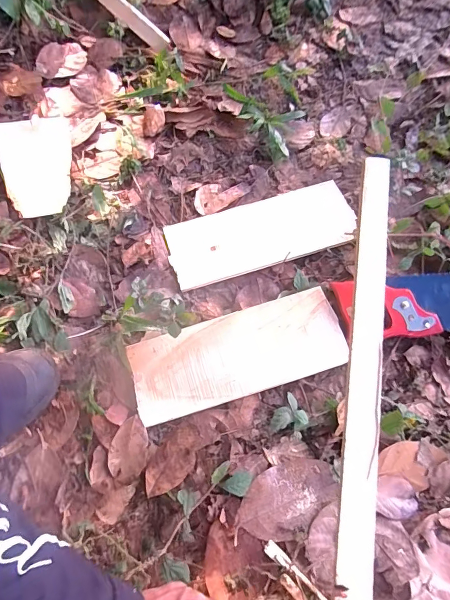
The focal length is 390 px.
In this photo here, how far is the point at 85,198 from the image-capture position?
69.1 centimetres

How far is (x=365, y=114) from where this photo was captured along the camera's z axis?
784mm

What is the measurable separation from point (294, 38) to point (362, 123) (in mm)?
276

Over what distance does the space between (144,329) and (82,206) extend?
0.263 meters

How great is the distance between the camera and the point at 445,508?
1.609 feet

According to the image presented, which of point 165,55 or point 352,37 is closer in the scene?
point 165,55

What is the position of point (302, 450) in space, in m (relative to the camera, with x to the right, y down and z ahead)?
(0.104, 0.203, 0.531)

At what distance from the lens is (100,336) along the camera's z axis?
0.605 metres

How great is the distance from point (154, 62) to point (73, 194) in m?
0.340

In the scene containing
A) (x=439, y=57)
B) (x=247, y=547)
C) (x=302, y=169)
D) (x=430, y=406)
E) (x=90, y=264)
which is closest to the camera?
(x=247, y=547)

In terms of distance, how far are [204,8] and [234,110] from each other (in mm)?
323

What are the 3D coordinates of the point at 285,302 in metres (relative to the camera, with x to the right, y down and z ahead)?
(0.092, 0.004, 0.600)

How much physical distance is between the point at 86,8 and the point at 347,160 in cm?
63.3

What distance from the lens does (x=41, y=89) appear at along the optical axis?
2.517 feet

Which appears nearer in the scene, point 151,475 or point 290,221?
point 151,475

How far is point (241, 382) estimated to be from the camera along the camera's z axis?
21.93 inches

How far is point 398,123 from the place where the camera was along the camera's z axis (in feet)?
2.473

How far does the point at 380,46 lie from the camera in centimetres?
85.1

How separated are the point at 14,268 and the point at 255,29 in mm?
718

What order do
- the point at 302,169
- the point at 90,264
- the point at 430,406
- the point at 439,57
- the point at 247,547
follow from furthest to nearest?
the point at 439,57, the point at 302,169, the point at 90,264, the point at 430,406, the point at 247,547

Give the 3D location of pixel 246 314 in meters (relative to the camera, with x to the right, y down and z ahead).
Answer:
(0.033, 0.022, 0.593)

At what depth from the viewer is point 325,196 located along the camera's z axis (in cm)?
67.4

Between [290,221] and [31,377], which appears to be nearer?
[31,377]
